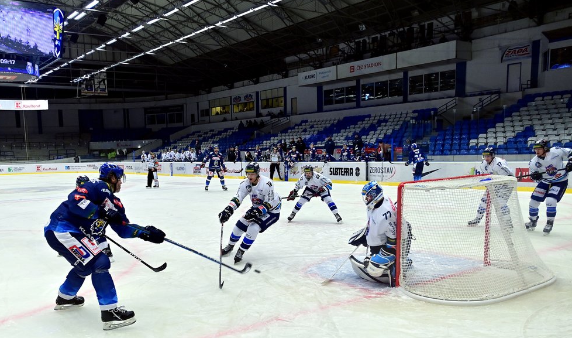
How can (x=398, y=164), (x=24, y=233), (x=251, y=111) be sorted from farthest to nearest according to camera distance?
(x=251, y=111)
(x=398, y=164)
(x=24, y=233)

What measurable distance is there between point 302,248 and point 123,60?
98.6 ft

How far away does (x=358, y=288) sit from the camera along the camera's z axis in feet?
13.3

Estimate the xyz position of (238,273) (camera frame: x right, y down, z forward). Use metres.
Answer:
(-0.57, 1.26, 4.63)

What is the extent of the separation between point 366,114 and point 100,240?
2193 cm

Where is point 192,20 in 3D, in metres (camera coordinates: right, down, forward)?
(-5.76, -9.12, 23.26)

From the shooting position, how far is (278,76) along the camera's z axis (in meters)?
31.0

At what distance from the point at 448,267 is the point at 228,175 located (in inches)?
670

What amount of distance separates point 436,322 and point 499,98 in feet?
61.1

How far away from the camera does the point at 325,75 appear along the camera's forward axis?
957 inches

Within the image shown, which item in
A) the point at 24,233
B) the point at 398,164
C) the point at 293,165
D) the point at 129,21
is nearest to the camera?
the point at 24,233

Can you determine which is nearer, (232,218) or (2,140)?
(232,218)

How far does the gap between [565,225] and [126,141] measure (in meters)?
38.1

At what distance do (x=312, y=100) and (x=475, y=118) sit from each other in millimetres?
12606

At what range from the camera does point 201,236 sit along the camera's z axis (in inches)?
263

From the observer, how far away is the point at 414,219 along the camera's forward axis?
190 inches

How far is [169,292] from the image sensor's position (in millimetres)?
4072

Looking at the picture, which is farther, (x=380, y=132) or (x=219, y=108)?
(x=219, y=108)

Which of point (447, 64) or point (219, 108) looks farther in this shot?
point (219, 108)

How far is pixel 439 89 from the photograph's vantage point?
21.1 meters

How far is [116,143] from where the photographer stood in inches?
1513

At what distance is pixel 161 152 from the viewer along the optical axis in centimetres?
3300

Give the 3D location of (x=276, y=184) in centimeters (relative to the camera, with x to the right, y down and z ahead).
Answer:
(-39, 64, 1618)
